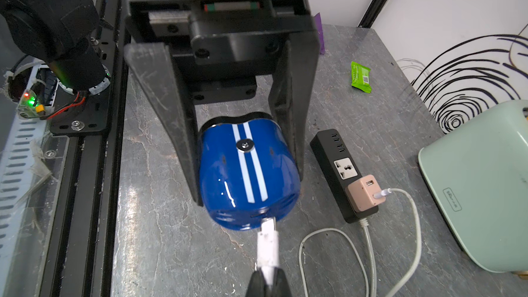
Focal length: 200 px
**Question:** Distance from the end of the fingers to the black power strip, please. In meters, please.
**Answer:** Roughly 0.284 m.

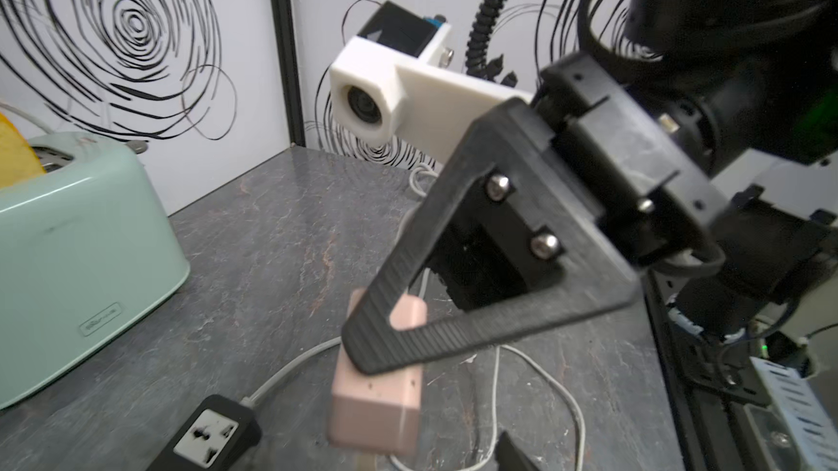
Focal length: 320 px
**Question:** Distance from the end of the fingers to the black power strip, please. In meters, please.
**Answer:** Roughly 0.214 m.

